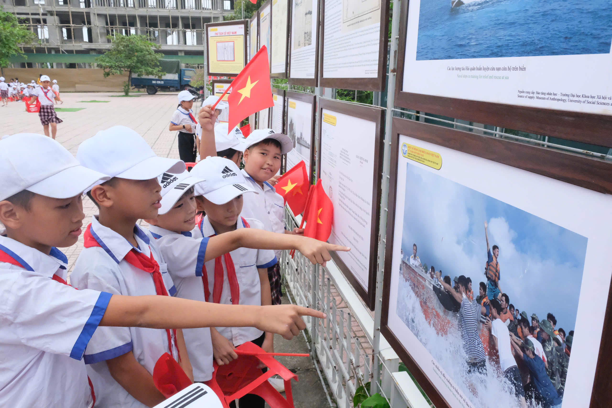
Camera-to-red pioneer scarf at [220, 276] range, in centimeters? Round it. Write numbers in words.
One hundred eighty-two centimetres.
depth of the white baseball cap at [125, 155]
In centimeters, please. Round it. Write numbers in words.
One hundred forty-seven centimetres.
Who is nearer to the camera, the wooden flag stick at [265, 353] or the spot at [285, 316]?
The spot at [285, 316].
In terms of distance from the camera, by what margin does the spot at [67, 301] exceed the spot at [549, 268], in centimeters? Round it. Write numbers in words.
Twenty-two centimetres.
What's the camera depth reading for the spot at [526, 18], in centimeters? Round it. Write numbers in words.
One hundred five centimetres.
